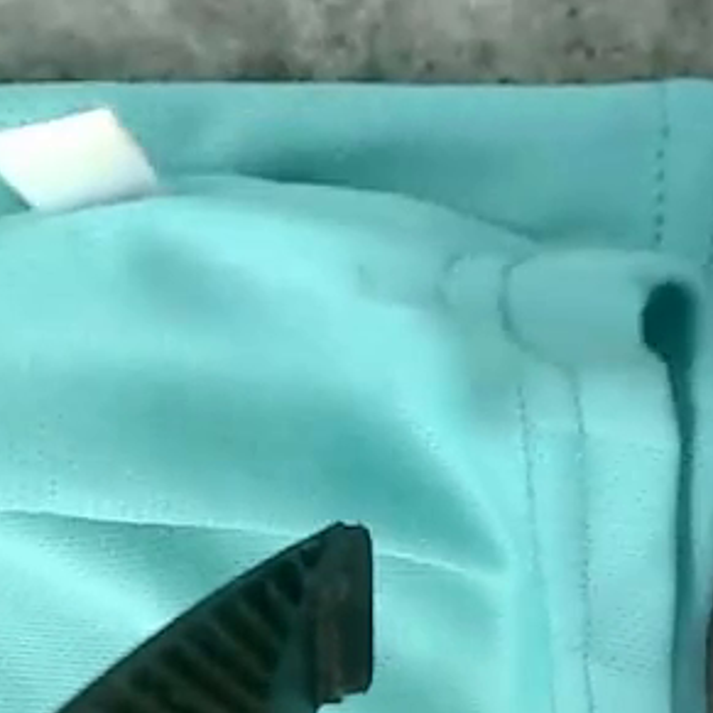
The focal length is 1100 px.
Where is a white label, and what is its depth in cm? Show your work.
Pixel: (67, 155)
Opposite edges: (2, 176), (141, 147)
Apparent size = √((141 - 2)² + (176 - 147)²) = 142 px
Physical size ≈ 1.7 cm
Depth = focal length × physical size / apparent size = 1100 × 1.7 / 142 = 13.2 cm
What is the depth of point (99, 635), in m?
0.18
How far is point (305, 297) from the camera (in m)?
0.13
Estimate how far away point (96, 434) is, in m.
0.15
